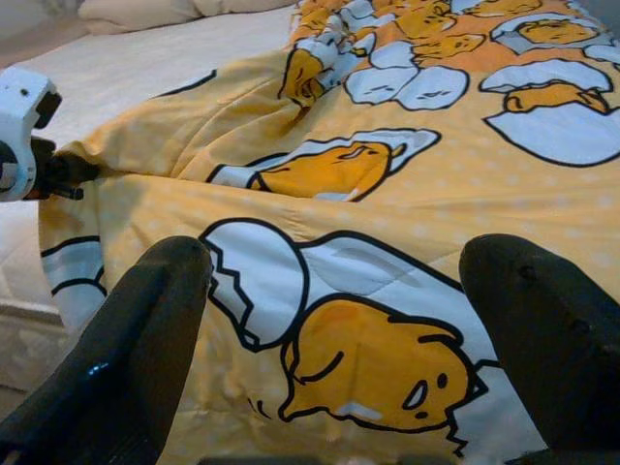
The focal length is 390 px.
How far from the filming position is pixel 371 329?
30.2cm

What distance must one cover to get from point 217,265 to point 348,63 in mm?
458

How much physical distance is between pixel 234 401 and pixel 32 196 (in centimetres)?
27.1

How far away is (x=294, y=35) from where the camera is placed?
806 mm

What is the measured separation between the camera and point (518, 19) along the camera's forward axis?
673 millimetres

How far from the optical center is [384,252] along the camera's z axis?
31.8 centimetres

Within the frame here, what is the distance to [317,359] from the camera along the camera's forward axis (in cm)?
31.8

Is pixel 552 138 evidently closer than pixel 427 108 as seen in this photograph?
Yes

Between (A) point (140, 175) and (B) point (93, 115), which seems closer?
(A) point (140, 175)

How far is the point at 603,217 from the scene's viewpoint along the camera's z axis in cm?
29.8

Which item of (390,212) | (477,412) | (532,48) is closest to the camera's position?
(477,412)

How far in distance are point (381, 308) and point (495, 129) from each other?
24.4 cm

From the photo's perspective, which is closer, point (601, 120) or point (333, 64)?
point (601, 120)

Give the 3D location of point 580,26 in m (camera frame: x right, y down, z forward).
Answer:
(0.426, -0.325, 0.616)

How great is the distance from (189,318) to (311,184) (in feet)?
1.051

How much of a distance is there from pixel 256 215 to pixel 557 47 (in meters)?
0.503

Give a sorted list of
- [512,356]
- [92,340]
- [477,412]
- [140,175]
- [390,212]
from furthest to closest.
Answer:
1. [140,175]
2. [390,212]
3. [477,412]
4. [512,356]
5. [92,340]

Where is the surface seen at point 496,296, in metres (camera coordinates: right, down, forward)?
(0.042, 0.015, 0.089)

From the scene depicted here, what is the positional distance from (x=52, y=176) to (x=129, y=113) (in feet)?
0.362

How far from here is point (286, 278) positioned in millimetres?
333

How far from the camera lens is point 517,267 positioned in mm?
79

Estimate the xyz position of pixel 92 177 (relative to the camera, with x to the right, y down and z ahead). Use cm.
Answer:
(-23.4, -5.9, 42.1)

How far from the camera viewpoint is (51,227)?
0.395 meters
